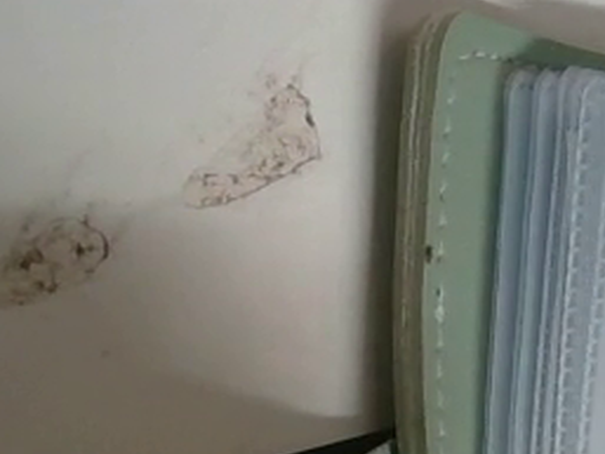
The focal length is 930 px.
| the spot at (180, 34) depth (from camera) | 7.5 centimetres |
